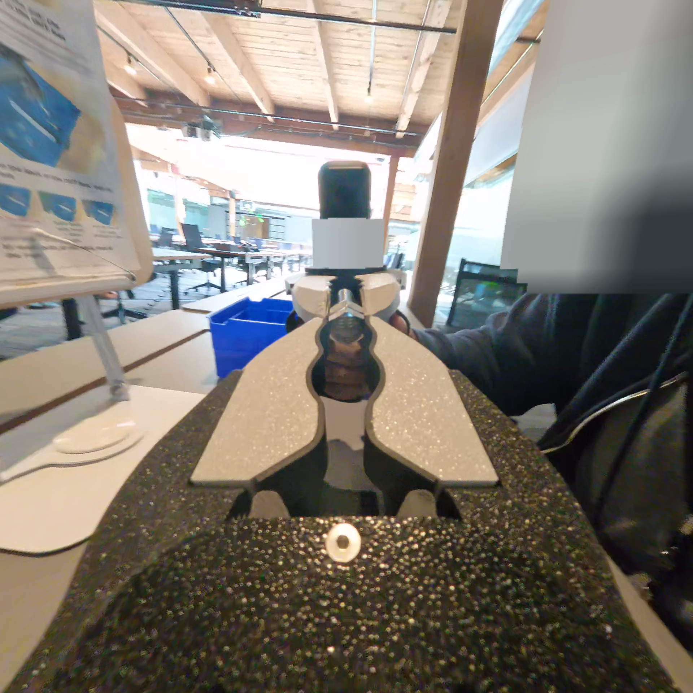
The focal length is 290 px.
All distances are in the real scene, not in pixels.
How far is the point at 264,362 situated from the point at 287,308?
0.56 m

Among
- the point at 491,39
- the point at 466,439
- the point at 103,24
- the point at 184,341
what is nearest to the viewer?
the point at 466,439

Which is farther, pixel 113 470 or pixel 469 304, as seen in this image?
pixel 469 304

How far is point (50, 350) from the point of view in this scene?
489 mm

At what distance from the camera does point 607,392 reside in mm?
281

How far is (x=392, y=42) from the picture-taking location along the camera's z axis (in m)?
3.56

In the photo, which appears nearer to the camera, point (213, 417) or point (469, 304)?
point (213, 417)

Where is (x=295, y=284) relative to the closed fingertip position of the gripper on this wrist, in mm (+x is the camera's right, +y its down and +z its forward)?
(-34, -30, 52)

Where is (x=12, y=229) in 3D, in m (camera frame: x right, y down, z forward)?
(-0.280, -0.098, 0.244)

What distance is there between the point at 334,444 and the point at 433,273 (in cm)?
173.8

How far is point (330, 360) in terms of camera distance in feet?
0.84

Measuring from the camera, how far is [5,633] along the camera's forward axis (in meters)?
0.16

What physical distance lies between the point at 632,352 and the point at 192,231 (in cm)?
514.5

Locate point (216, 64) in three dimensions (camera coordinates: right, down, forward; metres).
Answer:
(-1.958, -4.256, 4.387)

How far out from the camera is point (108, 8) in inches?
131.38

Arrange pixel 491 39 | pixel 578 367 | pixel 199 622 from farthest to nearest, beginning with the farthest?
pixel 491 39 > pixel 578 367 > pixel 199 622

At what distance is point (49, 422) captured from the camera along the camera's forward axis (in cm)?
31.4

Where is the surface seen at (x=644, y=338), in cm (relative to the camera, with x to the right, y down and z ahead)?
(25.9, -0.7, 25.3)

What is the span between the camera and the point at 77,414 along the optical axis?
0.33 meters

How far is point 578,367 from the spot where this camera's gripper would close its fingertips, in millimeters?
337

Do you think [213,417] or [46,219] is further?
[46,219]

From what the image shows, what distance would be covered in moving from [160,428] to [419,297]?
1.79 m

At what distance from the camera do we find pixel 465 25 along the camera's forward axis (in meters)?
1.50

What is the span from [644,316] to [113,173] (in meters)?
0.57

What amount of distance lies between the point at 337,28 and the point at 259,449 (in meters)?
5.04

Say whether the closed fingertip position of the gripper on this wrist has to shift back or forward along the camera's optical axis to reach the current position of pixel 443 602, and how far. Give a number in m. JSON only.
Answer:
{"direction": "back", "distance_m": 0.100}

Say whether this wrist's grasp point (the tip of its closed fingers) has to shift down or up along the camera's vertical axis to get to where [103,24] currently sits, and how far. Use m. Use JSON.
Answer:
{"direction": "up", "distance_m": 3.841}
